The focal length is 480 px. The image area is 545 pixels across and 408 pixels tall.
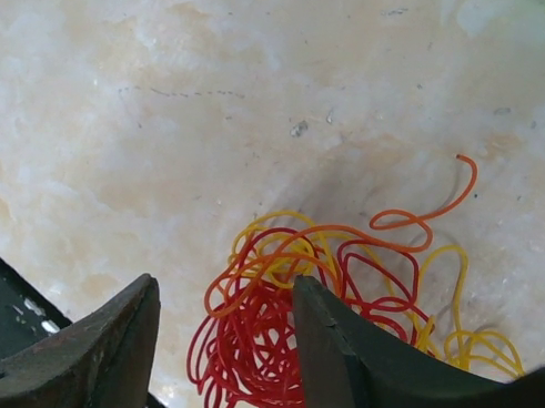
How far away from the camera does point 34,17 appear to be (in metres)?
0.25

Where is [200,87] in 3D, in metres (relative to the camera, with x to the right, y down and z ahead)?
(-0.036, -0.058, 0.237)

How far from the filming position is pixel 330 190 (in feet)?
0.74

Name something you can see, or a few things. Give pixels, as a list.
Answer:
- cables (274, 313)

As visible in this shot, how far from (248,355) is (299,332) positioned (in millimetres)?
79

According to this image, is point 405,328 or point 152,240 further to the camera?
point 152,240

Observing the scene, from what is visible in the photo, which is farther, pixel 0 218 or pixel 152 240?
pixel 0 218

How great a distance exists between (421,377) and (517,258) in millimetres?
165

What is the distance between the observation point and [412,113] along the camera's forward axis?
0.707 feet

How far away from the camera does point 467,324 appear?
0.22 meters

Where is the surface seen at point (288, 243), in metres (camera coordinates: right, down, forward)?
(0.006, 0.017, 0.211)

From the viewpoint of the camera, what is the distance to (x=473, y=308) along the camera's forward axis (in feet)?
0.71

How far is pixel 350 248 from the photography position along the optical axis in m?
0.23

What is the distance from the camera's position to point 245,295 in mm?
202

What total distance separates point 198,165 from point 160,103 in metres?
0.04

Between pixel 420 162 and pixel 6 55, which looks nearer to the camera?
pixel 420 162

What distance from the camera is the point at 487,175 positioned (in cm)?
21.1

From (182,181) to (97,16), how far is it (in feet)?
0.32
